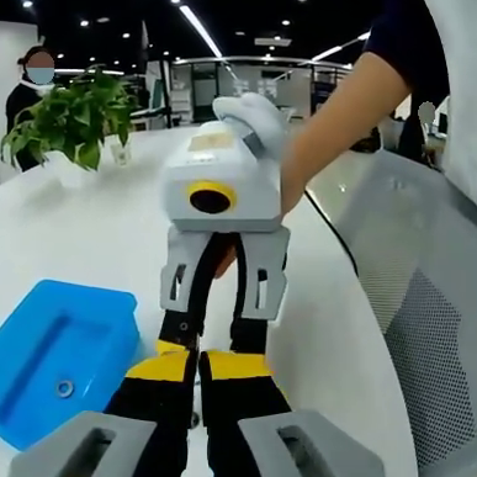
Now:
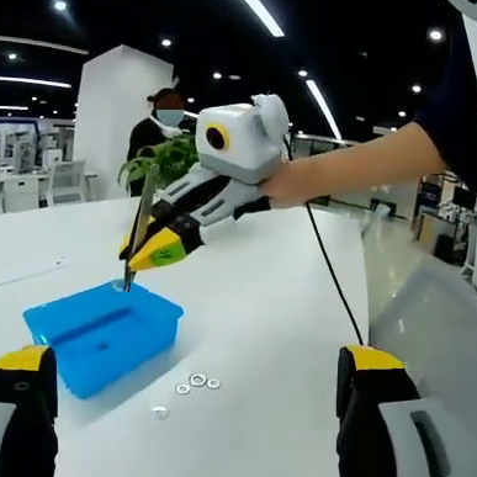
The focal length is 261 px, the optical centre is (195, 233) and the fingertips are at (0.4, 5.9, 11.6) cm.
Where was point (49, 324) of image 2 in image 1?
out of view
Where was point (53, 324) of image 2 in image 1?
out of view
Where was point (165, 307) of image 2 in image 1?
[110, 299]
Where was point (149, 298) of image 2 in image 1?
[84, 294]
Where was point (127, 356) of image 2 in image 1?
[102, 391]
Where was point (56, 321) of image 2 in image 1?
out of view
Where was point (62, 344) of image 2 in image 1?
[16, 404]
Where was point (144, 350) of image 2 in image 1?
[112, 373]
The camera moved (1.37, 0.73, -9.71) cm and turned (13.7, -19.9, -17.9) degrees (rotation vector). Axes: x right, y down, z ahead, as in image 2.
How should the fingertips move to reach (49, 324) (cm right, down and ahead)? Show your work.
Same point in image 1: out of view, so can't triangulate
Estimated depth: about 27.6 cm
Right of the camera: about -18.2 cm
Down from the camera: about 11.5 cm
Offset = (right, down, depth) - fingertips = (-18.2, 11.5, 27.6) - (0.4, 5.9, 11.6) = (-18.6, 5.6, 16.0) cm
Is that point where the fingertips would close? no
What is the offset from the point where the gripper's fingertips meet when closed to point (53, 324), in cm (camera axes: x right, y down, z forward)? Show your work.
Same point in image 1: out of view, so can't triangulate
Estimated depth: about 28.1 cm
Right of the camera: about -18.0 cm
Down from the camera: about 11.6 cm
Offset = (right, down, depth) - fingertips = (-18.0, 11.6, 28.1) - (0.4, 5.9, 11.6) = (-18.4, 5.7, 16.5) cm
Is that point where the fingertips would close? no
